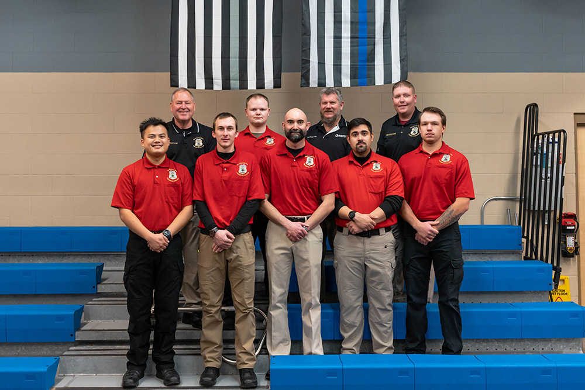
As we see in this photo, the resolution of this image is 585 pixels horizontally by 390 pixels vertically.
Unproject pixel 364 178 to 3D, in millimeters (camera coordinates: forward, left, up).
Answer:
(3131, -506, 119)

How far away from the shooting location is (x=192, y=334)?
132 inches

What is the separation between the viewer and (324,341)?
11.0 ft

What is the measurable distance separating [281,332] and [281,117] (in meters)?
2.56

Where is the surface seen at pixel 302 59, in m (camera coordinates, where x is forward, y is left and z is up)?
(3.92, -0.08, 1.18)

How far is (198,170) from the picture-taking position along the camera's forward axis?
3.05 metres

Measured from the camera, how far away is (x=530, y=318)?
11.2ft

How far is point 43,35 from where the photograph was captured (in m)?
4.80

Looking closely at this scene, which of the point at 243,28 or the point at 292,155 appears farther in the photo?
the point at 243,28

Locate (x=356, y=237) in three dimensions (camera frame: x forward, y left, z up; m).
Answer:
(3.08, -0.44, -0.29)

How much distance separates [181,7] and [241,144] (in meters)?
1.47

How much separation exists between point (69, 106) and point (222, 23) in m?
2.03

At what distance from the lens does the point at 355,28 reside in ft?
12.9

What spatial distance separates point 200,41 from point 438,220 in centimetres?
254

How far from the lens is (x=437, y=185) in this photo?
311 centimetres

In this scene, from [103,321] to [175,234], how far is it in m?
1.20

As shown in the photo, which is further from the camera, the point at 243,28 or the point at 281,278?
the point at 243,28

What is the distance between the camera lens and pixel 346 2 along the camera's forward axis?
3.95m

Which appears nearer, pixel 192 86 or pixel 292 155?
pixel 292 155

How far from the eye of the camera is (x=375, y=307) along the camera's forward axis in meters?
3.08

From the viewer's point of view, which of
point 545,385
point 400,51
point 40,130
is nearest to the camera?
point 545,385

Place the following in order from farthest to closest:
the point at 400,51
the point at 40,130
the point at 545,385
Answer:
the point at 40,130 > the point at 400,51 > the point at 545,385

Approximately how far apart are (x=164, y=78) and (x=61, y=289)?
7.79 ft
